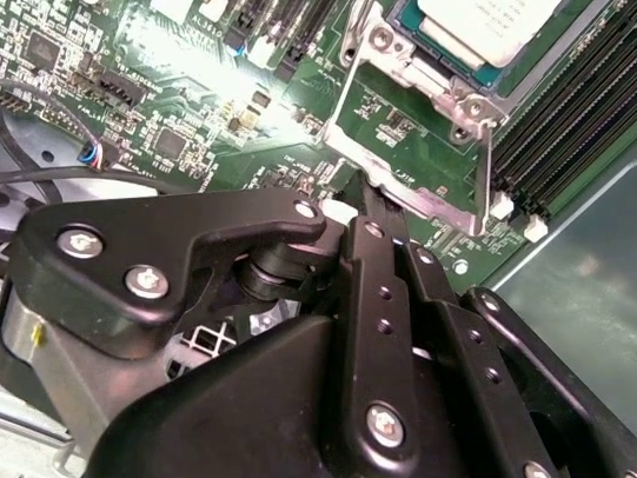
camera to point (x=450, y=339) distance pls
94 millimetres.

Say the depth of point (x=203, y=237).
91 millimetres.

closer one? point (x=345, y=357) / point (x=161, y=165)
Point (x=345, y=357).

